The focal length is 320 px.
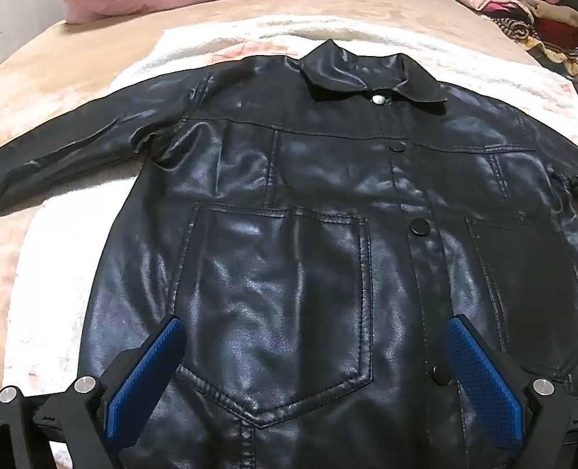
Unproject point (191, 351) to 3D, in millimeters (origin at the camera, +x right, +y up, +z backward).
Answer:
(-58, -69, -172)

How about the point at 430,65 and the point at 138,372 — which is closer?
the point at 138,372

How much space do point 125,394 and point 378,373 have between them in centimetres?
14.7

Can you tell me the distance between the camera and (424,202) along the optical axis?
0.816 ft

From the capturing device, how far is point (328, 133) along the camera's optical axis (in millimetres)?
306

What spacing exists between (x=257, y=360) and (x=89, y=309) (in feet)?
0.384

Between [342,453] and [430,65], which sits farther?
[430,65]

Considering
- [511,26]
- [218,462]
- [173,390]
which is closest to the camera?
[218,462]

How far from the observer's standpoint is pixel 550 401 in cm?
5.1

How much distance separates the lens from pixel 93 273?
0.207m

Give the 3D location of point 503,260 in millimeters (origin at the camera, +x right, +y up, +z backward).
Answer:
(172, -22, -212)

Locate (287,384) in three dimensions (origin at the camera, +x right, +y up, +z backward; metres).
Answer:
(-0.002, -0.085, -0.166)

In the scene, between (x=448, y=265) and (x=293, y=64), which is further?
(x=293, y=64)

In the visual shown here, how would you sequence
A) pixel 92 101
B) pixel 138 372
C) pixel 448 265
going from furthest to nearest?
1. pixel 92 101
2. pixel 448 265
3. pixel 138 372

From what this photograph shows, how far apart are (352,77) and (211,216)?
26.0cm

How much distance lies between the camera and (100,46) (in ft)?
1.788

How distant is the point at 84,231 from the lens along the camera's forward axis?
23.1cm

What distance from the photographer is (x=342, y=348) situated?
0.178 m

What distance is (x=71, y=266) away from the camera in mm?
210

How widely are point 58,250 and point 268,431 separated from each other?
0.217 m

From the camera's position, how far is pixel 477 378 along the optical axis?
0.077m

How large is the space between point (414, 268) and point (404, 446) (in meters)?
0.120

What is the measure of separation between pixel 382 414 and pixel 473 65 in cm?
65.3
